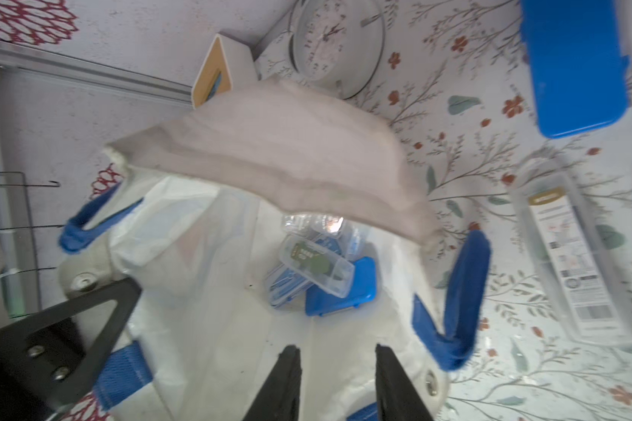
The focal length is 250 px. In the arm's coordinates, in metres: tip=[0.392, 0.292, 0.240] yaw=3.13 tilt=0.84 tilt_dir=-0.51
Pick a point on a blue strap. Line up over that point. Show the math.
Blue strap: at (450, 346)
Going straight down, the gripper lands at: (435, 297)
Gap right in the image ≈ 0.012 m
Gap up in the image ≈ -0.022 m
Image right, in the arm's axes = (cos(yaw), sin(yaw)) = (cos(3.13), sin(3.13)) = (-1.000, 0.012)
Image up, in the arm's axes = (-sin(yaw), cos(yaw)) = (-0.012, -1.000)
Move = gap right · image right + gap up · image up = 0.012 · (-1.000, 0.012) + (-0.022) · (-0.012, -1.000) = (-0.012, 0.022) m
Target = tip + move = (0.392, 0.292) + (-0.012, 0.022) = (0.380, 0.314) m
Distance to move = √((-0.012)² + 0.022²) = 0.025 m
Already lined up (within 0.02 m)? 0.025 ≥ 0.02, so no
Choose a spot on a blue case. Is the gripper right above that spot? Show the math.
Blue case: at (568, 29)
Going straight down, the gripper lands at: (435, 297)
Gap right in the image ≈ 0.043 m
Gap up in the image ≈ 0.178 m
Image right, in the arm's axes = (cos(yaw), sin(yaw)) = (cos(3.13), sin(3.13)) = (-1.000, 0.012)
Image up, in the arm's axes = (-sin(yaw), cos(yaw)) = (-0.012, -1.000)
Move = gap right · image right + gap up · image up = 0.043 · (-1.000, 0.012) + 0.178 · (-0.012, -1.000) = (-0.045, -0.177) m
Target = tip + move = (0.392, 0.292) + (-0.045, -0.177) = (0.347, 0.115) m
Distance to move = √((-0.045)² + (-0.177)²) = 0.183 m
Lined up (within 0.02 m)? 0.183 ≥ 0.02, so no
